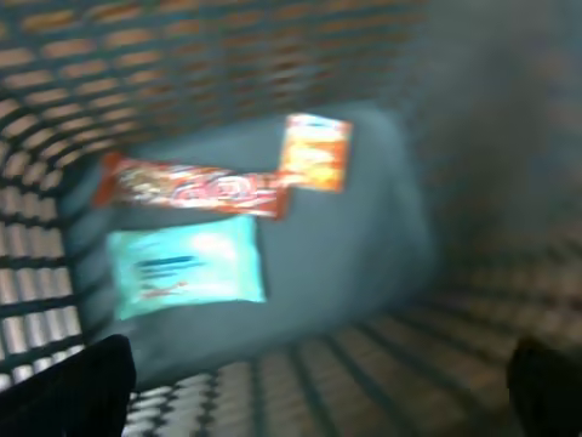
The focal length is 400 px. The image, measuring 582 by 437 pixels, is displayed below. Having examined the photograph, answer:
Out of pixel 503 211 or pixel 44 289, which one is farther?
pixel 44 289

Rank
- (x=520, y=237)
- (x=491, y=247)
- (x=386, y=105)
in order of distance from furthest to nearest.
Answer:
(x=386, y=105) → (x=491, y=247) → (x=520, y=237)

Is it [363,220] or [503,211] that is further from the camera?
[363,220]

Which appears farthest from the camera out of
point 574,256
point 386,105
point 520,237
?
point 386,105

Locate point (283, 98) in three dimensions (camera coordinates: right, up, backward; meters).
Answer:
(-0.008, 0.122, -0.404)

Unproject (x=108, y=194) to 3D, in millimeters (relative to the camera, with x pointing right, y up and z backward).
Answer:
(-179, 23, -401)

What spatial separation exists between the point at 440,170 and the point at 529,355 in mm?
310

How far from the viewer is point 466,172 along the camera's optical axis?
0.34 m

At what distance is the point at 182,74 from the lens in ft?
1.04

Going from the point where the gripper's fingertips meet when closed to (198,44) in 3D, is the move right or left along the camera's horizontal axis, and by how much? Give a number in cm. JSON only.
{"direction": "left", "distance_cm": 7.2}

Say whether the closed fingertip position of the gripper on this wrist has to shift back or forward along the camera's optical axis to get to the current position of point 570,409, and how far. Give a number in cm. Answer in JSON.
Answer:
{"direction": "back", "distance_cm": 2.6}

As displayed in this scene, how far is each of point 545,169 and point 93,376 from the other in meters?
0.28

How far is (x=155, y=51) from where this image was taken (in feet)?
0.93

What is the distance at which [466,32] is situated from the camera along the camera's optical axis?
0.972 ft

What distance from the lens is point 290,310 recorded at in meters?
0.41

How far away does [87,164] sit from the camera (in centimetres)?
40.4

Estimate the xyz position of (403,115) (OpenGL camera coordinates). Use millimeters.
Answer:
(118, 108, -406)

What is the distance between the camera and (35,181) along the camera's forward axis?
1.166ft

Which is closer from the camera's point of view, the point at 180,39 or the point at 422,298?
the point at 180,39

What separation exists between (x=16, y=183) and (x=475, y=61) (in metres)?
0.38

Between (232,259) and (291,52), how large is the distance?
203mm

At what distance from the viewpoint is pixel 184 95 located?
34.7 centimetres

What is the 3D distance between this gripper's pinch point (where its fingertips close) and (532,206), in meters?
0.25

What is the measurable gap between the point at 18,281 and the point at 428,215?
37.0 cm

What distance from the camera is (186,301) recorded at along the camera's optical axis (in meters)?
0.39

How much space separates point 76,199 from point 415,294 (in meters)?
0.36

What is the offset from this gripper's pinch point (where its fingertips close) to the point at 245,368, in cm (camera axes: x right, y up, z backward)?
(-4.6, -10.1, -26.3)
